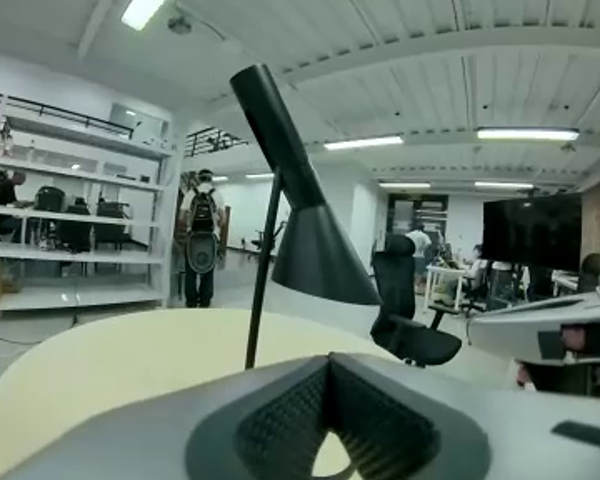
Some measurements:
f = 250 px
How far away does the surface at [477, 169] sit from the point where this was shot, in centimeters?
Maybe 458.2 centimeters.
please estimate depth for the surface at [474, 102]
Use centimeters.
I'd estimate 249.9 centimeters.
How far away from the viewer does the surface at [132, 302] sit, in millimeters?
The camera is 2929 millimeters from the surface at [132, 302].
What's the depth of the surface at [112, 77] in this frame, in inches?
It's about 99.7 inches away.
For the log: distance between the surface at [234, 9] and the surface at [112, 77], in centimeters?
The distance is about 200.0 centimeters.
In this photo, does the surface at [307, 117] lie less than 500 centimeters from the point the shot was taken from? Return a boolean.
True
